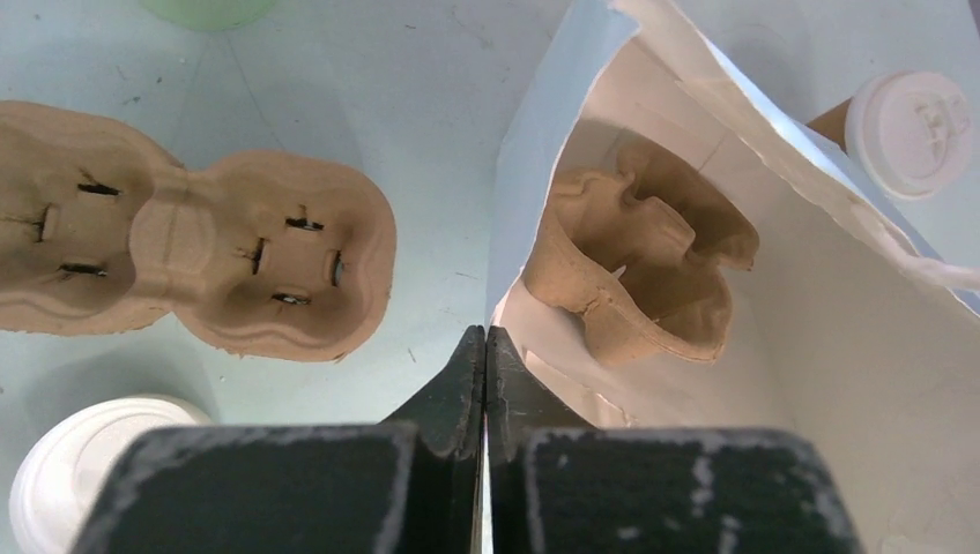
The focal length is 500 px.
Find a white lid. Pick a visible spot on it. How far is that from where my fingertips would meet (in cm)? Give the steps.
Where the fingertips would meet: pixel (487, 338), depth ≈ 14.9 cm
White lid: pixel (910, 126), depth ≈ 33.1 cm
Ahead = object depth - fingertip depth = 33.1 - 14.9 = 18.2 cm
Right of the fingertips ≈ 28.3 cm
Down from the fingertips ≈ -12.0 cm
Straight-line distance = sqrt(ahead^2 + right^2 + down^2) = sqrt(18.2^2 + 28.3^2 + (-12.0)^2) = 35.7 cm
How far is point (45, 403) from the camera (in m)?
0.290
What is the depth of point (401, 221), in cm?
34.6
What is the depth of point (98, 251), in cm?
26.9
